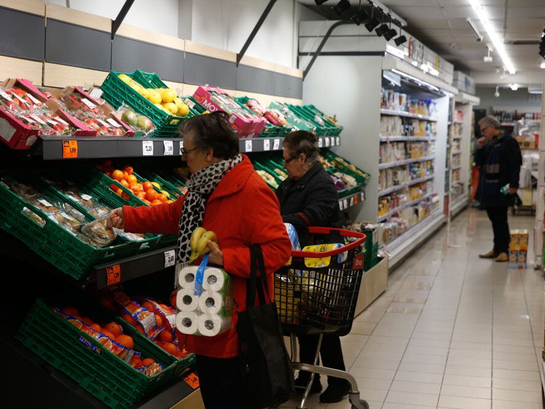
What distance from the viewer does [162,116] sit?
383cm

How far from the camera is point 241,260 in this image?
2465 mm

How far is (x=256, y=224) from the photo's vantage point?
2.52 metres

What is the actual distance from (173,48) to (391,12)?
3.95 m

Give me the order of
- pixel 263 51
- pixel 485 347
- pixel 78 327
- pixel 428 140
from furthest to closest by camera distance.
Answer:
1. pixel 428 140
2. pixel 263 51
3. pixel 485 347
4. pixel 78 327

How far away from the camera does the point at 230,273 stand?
2.48 metres

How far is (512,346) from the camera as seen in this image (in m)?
5.43

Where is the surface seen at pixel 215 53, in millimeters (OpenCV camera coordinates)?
(-477, -1268, 5672)

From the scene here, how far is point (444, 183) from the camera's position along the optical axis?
1309 cm

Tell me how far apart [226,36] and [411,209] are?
5321 millimetres

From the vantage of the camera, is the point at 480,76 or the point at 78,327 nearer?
the point at 78,327

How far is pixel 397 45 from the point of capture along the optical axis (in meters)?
7.87

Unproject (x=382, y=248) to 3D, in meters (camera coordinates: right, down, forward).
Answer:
(1.30, 0.52, 7.95)

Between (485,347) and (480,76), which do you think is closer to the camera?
(485,347)

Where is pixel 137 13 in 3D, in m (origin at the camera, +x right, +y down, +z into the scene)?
(-0.97, -1.37, 4.85)

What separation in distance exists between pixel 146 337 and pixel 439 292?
185 inches

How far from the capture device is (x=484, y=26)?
31.9ft

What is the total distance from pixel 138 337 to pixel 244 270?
1.10 metres

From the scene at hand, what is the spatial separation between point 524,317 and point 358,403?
329cm

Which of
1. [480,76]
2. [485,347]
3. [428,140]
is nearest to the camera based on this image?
[485,347]

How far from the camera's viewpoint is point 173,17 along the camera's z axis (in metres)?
5.39

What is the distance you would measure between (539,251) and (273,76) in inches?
168

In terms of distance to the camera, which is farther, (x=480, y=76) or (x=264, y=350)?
(x=480, y=76)
